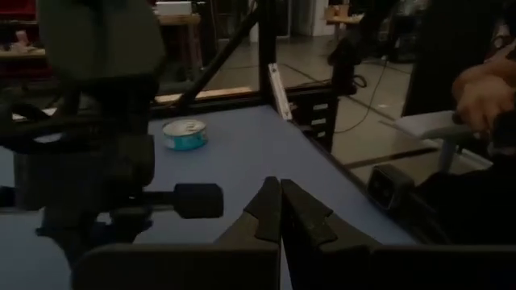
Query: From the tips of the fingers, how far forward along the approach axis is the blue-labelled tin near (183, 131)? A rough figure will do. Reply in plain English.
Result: The fingertips would draw even with the blue-labelled tin near (183, 131) after a forward move of 37 cm.
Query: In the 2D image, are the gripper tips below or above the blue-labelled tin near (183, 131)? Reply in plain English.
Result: In the 2D image, the gripper tips are below the blue-labelled tin near (183, 131).
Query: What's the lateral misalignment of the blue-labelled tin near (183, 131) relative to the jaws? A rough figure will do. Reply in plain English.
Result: The lateral shift required before the jaws line up with the blue-labelled tin near (183, 131) is 16 cm to the left.
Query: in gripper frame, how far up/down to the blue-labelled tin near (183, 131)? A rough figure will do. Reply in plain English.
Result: The gripper's vertical error to the blue-labelled tin near (183, 131), expressed in its own frame, is 8 cm down.
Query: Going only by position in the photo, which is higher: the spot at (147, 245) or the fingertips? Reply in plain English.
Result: The fingertips are higher in the photo.
